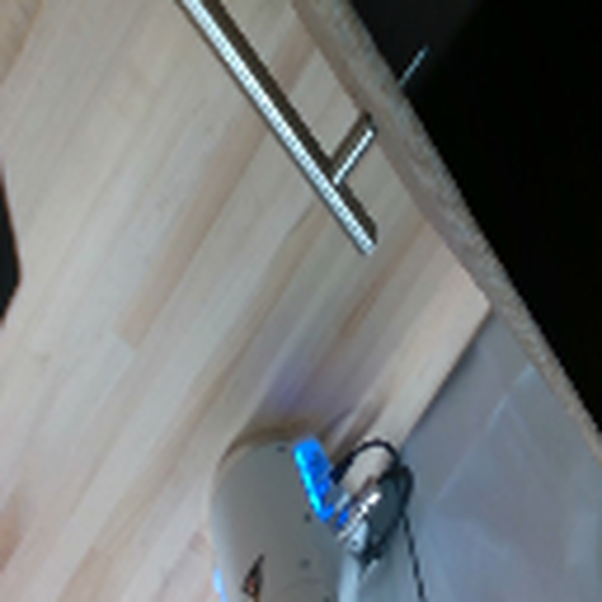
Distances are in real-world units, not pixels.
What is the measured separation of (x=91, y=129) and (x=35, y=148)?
5.0 centimetres

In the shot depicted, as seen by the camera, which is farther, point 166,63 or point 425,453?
point 425,453

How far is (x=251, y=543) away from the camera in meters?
0.61

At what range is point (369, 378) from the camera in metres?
0.70

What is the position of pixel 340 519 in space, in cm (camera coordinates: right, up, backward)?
(4.6, -19.3, -68.2)

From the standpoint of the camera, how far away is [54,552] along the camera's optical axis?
0.66 meters

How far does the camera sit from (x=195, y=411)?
651mm

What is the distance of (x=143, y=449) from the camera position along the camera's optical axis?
2.131ft

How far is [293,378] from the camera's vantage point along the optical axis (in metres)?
0.67

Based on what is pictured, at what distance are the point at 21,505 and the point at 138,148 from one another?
32.2 centimetres

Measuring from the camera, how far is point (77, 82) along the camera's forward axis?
0.52 m

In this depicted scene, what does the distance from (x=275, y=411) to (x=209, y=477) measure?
0.318 feet

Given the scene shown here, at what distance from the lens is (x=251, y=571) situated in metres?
0.60

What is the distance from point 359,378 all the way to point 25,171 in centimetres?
39.3

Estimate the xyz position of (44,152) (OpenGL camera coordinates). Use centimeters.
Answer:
(-23.2, 9.9, -53.0)

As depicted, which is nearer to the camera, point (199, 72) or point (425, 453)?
point (199, 72)
